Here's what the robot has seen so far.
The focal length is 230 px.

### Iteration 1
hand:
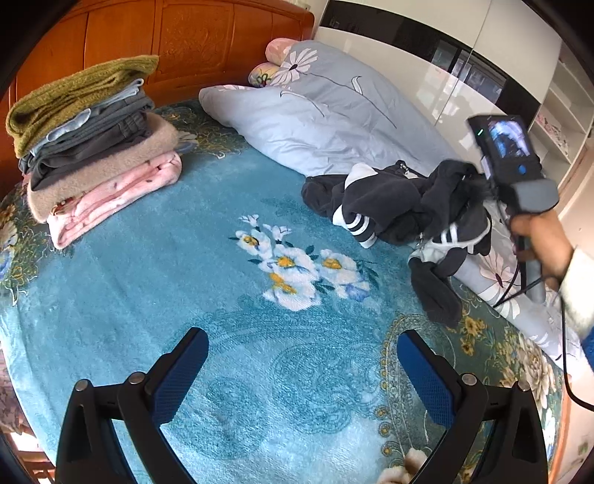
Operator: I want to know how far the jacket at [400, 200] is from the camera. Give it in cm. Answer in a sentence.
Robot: From the lens, the jacket at [400, 200] is about 29.6 cm away.

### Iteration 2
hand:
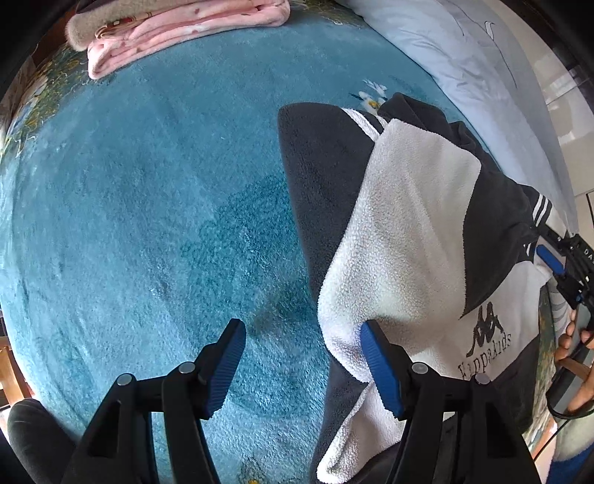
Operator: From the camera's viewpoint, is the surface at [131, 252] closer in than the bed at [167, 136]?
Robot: Yes.
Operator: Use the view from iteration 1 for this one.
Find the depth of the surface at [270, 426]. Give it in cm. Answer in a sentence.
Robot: The estimated depth of the surface at [270, 426] from the camera is 19.5 cm.

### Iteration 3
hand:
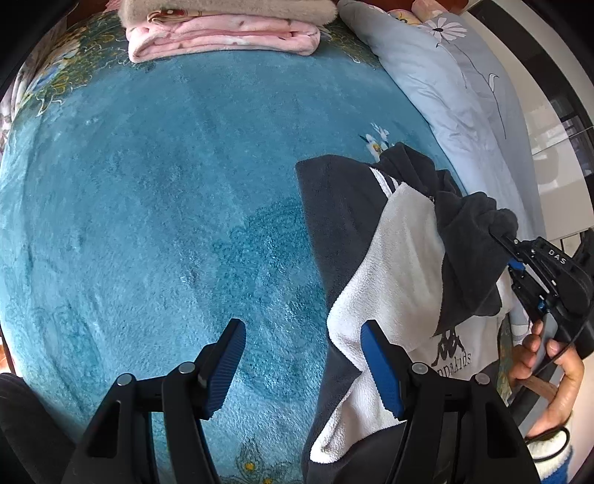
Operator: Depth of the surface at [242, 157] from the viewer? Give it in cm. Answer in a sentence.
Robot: The surface at [242, 157] lies at roughly 21.4 cm from the camera.
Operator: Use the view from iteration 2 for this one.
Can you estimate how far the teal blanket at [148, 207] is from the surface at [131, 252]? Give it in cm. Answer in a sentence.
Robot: Taking depth into account, the surface at [131, 252] and the teal blanket at [148, 207] are 3.8 cm apart.

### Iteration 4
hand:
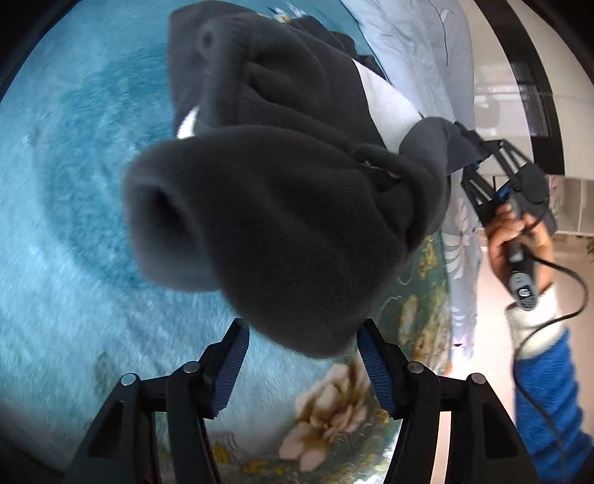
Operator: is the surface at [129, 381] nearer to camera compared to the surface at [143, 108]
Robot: Yes.
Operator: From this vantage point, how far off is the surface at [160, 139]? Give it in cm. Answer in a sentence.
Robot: The surface at [160, 139] appears at a camera distance of 10.4 cm.
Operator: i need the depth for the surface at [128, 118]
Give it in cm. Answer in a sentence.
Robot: The camera sees the surface at [128, 118] at a depth of 8.8 cm.

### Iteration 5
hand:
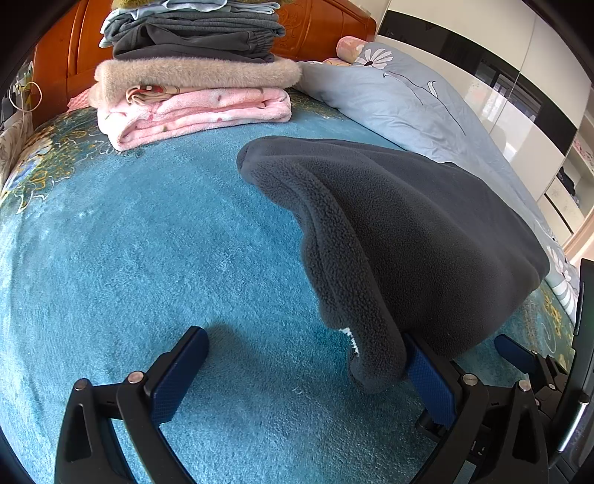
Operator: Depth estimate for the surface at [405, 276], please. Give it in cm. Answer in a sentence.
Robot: The depth of the surface at [405, 276] is 9.3 cm.
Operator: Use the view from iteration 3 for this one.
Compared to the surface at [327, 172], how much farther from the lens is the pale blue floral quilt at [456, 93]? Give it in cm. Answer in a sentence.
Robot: The pale blue floral quilt at [456, 93] is more remote from the camera than the surface at [327, 172] by 16.6 cm.
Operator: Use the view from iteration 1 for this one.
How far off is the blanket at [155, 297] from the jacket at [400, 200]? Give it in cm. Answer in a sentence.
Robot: The vector from the jacket at [400, 200] to the blanket at [155, 297] has a length of 36.0 cm.
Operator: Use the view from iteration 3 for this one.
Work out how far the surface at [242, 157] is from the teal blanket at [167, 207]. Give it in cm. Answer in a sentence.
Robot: The estimated distance from the teal blanket at [167, 207] to the surface at [242, 157] is 9.3 cm.
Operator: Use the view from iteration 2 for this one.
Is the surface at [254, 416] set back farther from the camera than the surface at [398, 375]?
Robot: Yes.
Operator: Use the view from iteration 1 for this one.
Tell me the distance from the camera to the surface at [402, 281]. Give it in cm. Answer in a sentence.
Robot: Relative to the camera, the surface at [402, 281] sits at a depth of 37.1 cm.
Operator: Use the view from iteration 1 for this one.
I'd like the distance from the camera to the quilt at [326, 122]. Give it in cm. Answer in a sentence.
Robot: The quilt at [326, 122] has a depth from the camera of 49.2 cm.
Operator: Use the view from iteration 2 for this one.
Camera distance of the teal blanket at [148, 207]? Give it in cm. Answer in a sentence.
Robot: The range from the camera to the teal blanket at [148, 207] is 15.0 cm.
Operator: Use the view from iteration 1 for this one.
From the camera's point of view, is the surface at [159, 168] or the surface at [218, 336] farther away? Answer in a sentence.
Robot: Comparing the surface at [159, 168] and the surface at [218, 336], the more distant object is the surface at [159, 168].
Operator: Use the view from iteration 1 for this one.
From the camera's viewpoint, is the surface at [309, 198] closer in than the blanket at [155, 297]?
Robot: No.
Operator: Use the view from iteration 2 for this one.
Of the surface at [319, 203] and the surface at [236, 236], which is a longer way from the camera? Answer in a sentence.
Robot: As for the surface at [319, 203] and the surface at [236, 236], the farther away is the surface at [236, 236].
